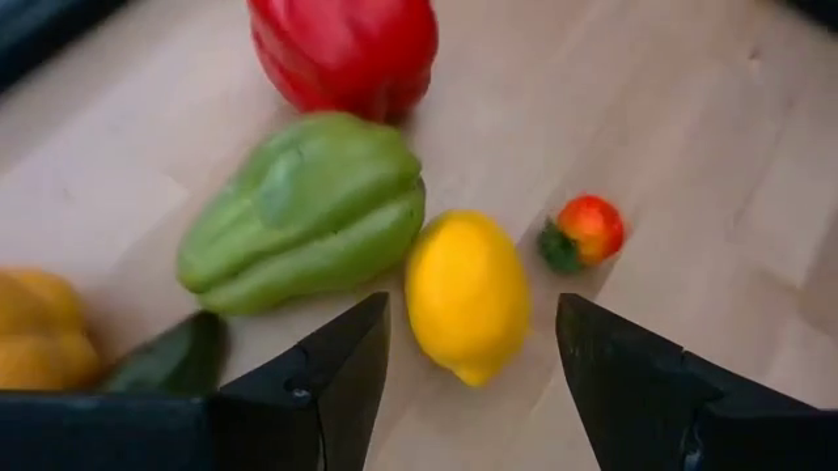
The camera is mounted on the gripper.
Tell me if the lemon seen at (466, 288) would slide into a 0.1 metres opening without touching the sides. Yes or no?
yes
